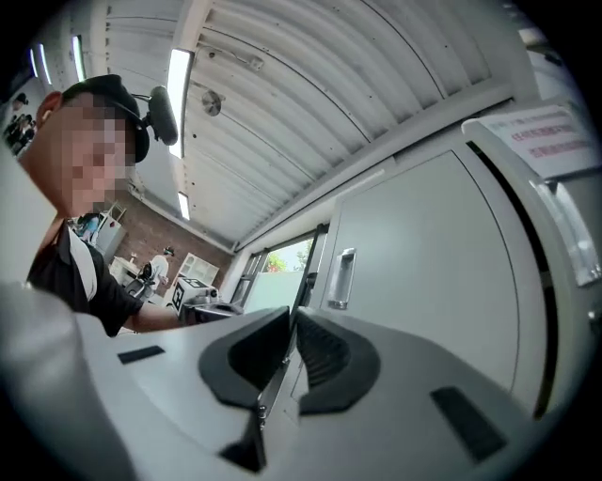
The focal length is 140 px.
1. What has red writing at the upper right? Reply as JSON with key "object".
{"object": "sheet of paper"}
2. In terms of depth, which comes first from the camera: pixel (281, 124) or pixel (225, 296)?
pixel (281, 124)
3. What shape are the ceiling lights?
Long, straight strips
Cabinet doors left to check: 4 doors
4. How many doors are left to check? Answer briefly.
4 doors
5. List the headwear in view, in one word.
Cap
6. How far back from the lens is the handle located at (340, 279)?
0.23 meters
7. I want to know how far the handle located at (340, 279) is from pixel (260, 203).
2.27 meters
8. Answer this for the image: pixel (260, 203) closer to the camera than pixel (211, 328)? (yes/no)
no
